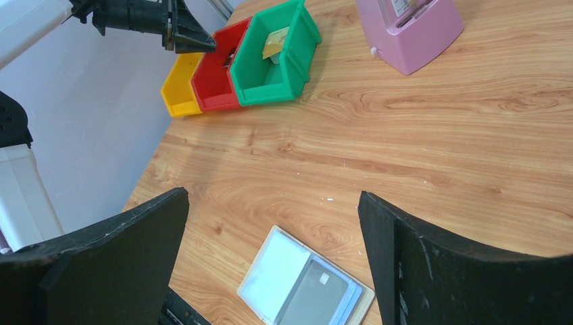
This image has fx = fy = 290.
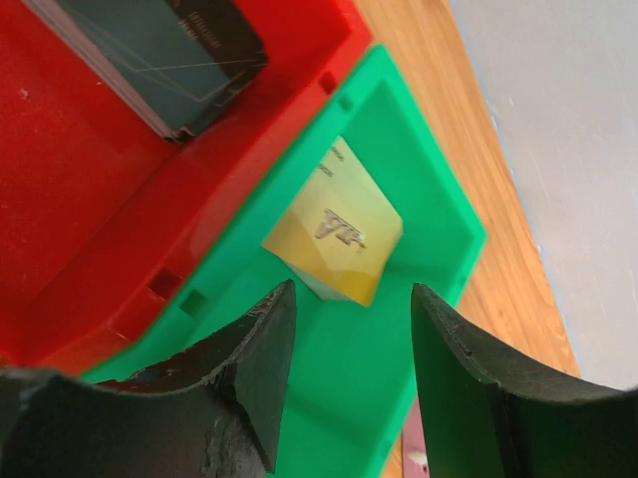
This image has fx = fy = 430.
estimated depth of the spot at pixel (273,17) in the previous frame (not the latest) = 54.8 centimetres
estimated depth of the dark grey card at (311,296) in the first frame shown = 32.1 centimetres
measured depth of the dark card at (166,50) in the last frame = 16.2 centimetres
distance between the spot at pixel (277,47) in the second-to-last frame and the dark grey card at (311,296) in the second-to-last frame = 42.3 centimetres
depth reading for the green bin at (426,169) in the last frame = 20.0 centimetres
